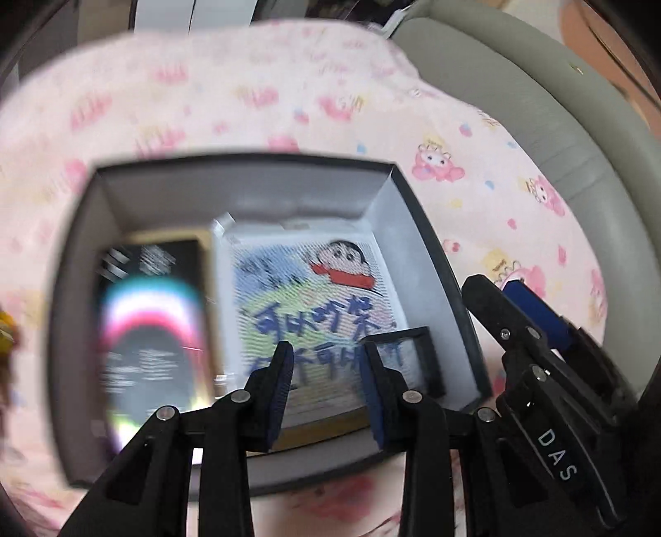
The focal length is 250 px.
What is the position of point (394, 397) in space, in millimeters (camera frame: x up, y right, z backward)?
(-39, 23, -77)

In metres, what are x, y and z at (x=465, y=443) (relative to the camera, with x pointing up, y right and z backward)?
(-0.051, 0.044, -0.060)

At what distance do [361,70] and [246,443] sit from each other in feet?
1.962

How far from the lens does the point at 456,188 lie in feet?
0.945

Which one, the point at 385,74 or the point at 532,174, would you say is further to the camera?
the point at 385,74

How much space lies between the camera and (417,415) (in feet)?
0.217

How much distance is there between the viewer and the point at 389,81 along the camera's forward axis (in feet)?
1.199

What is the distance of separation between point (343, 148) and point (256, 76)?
0.932 ft

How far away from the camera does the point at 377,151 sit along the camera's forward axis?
0.325 metres

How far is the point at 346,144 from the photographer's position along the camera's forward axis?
0.332 m

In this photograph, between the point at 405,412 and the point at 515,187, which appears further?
the point at 515,187

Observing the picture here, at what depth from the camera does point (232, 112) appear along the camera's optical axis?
31.5 centimetres

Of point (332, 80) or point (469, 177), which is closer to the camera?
point (469, 177)

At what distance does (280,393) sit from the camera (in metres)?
0.087

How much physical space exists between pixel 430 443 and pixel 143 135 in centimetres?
44.6

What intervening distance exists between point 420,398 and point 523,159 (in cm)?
45.4

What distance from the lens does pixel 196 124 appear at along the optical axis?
289 mm

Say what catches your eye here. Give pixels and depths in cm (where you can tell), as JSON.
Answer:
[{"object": "pink cartoon-print bed cover", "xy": [475, 174], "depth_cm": 29.2}, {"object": "dark grey open-top box", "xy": [434, 264]}]
